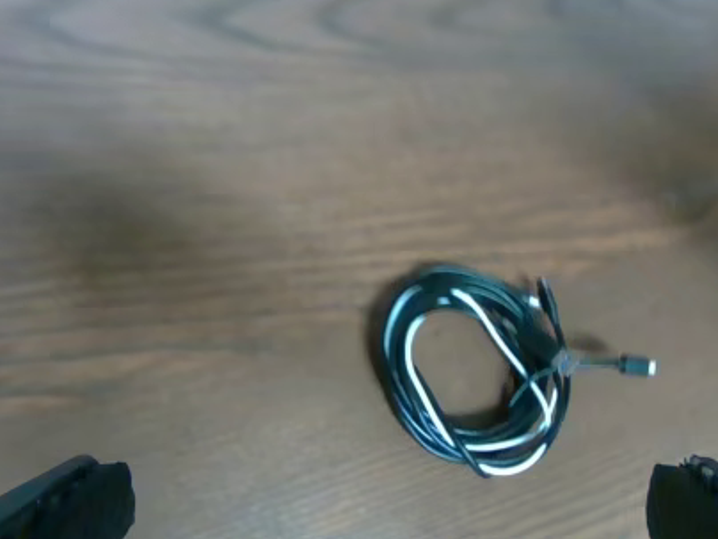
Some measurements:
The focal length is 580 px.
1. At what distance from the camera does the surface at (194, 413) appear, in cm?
About 31.6 cm
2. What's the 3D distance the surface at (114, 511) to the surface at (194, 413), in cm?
About 23.3 cm
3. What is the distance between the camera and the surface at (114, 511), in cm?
About 9.2 cm
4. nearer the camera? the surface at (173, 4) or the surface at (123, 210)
The surface at (123, 210)
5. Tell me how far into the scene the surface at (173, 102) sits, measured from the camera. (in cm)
About 39.1 cm
